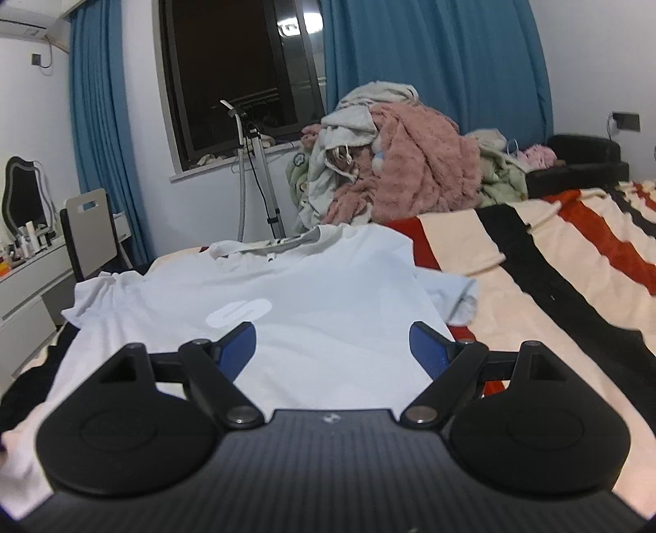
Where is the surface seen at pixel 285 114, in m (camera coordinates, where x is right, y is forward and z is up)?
(-0.290, 1.654, 0.832)

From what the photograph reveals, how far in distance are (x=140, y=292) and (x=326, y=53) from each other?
1464 millimetres

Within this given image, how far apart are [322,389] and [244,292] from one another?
0.24 metres

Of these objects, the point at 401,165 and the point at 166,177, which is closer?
the point at 401,165

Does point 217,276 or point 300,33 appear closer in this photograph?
point 217,276

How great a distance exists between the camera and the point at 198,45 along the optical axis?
4.742 ft

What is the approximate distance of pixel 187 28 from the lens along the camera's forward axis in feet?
4.54

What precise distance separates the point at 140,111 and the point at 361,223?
1.57 m

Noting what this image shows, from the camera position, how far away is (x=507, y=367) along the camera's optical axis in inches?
3.21

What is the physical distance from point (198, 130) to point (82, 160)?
0.85 m

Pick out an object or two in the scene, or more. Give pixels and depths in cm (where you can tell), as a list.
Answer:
- white T-shirt [312, 295]: 41.6 cm
- garment steamer stand [267, 186]: 137.1 cm
- chair [90, 230]: 102.7 cm
- white dresser [25, 287]

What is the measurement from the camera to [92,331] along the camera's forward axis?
35.7 cm

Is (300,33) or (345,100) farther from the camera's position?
(300,33)

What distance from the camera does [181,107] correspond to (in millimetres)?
1572

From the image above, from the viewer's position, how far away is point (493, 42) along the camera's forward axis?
129.5 cm

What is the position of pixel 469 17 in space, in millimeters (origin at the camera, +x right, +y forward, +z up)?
(793, 1245, 1399)

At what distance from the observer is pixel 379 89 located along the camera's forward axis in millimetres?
1189

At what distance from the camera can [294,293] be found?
1.403ft
